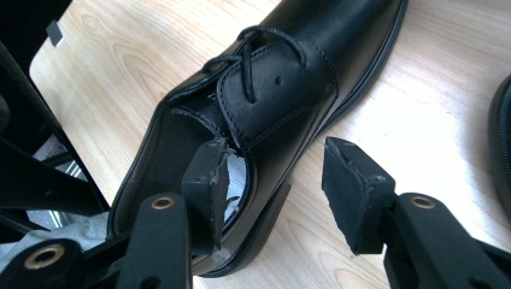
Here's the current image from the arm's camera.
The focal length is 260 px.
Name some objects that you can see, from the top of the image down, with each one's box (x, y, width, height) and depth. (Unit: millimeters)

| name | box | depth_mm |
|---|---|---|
| black leather shoe | [108, 0, 299, 277] | 136 |
| black leather shoe | [488, 76, 23, 143] | 140 |

